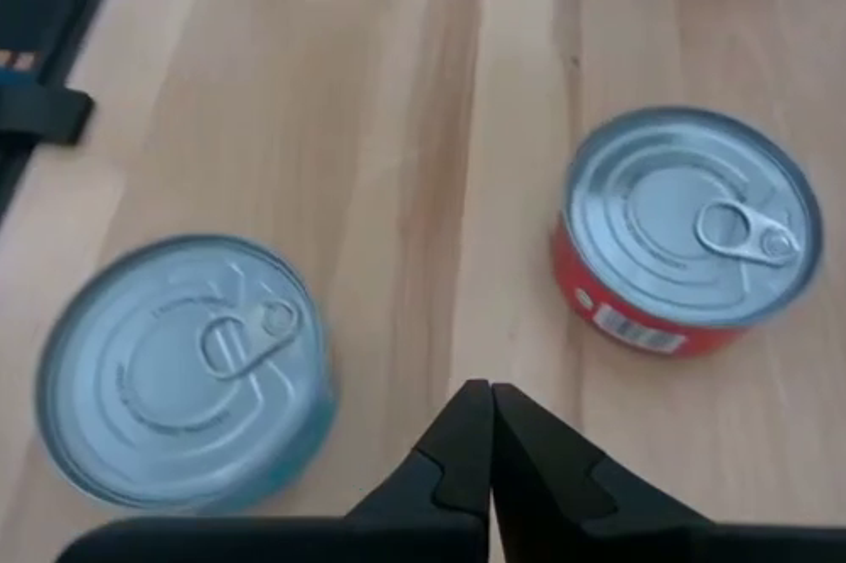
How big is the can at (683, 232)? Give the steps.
Actual size ≈ 8.2 cm
Edges: (566, 202), (815, 266)
Size in the image = √((815 - 566)² + (266 - 202)²) = 257 px
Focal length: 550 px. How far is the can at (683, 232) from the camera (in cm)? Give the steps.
Depth = focal length × actual size / size in the image = 550 × 8.2 / 257 = 17.5 cm
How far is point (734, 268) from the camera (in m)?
0.18
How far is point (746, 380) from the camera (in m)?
0.19
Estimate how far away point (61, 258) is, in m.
0.21
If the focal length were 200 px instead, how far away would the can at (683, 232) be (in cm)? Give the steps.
Depth = focal length × actual size / size in the image = 200 × 8.2 / 257 = 6.4 cm
